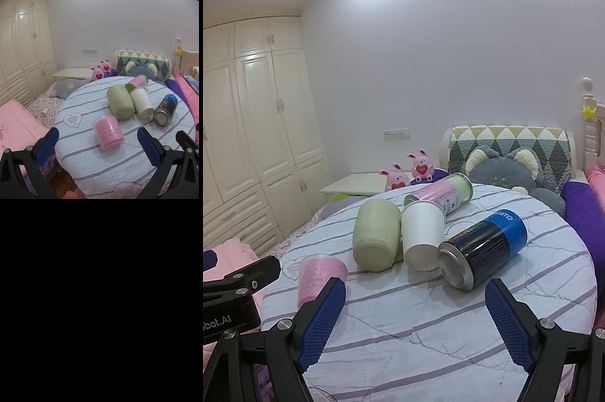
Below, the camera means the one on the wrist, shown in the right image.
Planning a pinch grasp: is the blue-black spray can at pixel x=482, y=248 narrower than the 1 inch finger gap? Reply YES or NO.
NO.
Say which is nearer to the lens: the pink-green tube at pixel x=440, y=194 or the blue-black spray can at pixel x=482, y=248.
The blue-black spray can.
